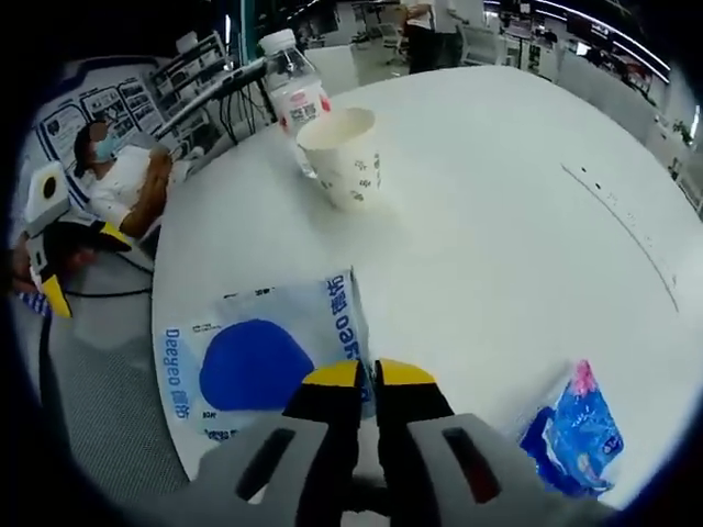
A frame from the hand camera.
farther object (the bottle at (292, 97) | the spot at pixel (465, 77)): spot at pixel (465, 77)
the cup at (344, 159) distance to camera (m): 0.162
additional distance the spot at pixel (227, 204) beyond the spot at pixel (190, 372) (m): 0.136
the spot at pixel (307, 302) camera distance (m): 0.171
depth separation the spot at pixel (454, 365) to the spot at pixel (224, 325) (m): 0.038
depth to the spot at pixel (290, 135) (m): 0.209
